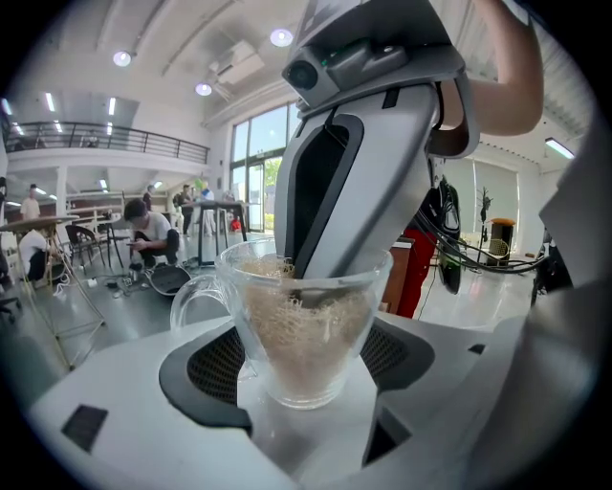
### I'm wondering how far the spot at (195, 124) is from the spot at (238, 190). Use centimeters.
It comes to 360.7 cm.

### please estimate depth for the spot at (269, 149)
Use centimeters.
Close to 419.9 cm.

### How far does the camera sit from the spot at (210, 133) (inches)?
Roughly 188.9 in.

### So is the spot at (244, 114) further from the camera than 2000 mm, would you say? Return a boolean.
True

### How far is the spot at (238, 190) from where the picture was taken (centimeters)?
492.1 cm.

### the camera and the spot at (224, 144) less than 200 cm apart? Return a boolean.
False

